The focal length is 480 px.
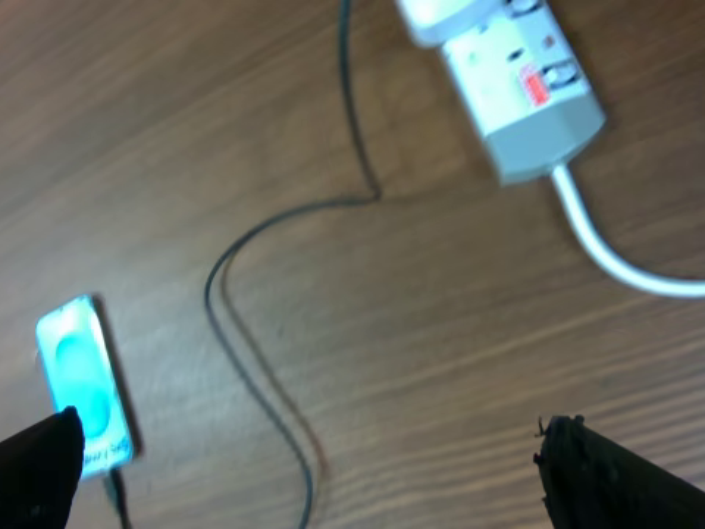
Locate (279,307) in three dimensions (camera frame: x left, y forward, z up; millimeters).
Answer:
(55, 357, -33)

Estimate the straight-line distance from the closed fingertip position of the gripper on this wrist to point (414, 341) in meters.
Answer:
0.24

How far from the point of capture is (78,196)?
42.0cm

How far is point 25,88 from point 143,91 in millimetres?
150

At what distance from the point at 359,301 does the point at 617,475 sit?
26.8 centimetres

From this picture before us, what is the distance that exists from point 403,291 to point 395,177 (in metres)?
0.08

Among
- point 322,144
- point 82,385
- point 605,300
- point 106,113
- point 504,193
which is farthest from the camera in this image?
point 106,113

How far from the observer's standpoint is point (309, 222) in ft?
1.18

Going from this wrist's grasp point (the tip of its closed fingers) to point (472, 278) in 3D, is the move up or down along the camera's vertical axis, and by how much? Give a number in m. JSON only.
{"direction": "up", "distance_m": 0.025}

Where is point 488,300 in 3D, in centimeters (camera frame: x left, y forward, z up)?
(-8.8, 32.0, -2.4)

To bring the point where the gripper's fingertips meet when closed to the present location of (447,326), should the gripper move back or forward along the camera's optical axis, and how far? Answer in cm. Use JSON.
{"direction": "forward", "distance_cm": 23.0}

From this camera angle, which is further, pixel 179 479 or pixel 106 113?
pixel 106 113

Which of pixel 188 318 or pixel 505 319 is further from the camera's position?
pixel 188 318

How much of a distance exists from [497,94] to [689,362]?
193mm

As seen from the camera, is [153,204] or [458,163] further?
[153,204]

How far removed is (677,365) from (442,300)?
5.38 inches

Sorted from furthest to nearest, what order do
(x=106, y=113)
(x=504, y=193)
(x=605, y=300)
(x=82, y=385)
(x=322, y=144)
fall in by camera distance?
1. (x=106, y=113)
2. (x=82, y=385)
3. (x=322, y=144)
4. (x=504, y=193)
5. (x=605, y=300)

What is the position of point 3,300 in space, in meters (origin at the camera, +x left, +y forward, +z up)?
(0.337, 0.431, -0.035)

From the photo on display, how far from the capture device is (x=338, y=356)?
0.34 metres

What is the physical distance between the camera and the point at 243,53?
38.9 centimetres

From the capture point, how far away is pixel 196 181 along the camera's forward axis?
0.39m

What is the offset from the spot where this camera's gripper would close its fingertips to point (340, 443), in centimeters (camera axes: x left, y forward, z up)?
(0.1, 23.9, -9.0)

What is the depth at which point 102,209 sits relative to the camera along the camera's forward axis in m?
0.41

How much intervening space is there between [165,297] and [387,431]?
0.675 ft

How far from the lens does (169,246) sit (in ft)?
1.27

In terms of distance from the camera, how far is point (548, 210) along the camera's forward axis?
316 mm

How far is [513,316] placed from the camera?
31.4 centimetres
